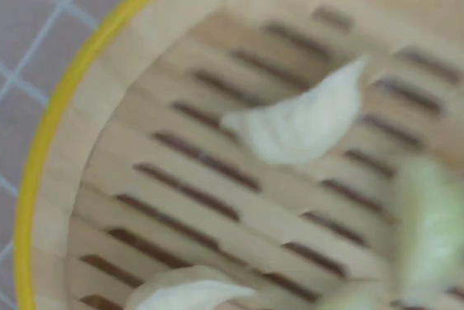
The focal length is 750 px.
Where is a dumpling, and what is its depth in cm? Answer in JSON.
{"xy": [291, 130], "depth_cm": 28.2}
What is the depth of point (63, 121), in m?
0.276
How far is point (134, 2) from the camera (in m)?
0.268
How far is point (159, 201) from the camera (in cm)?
30.1
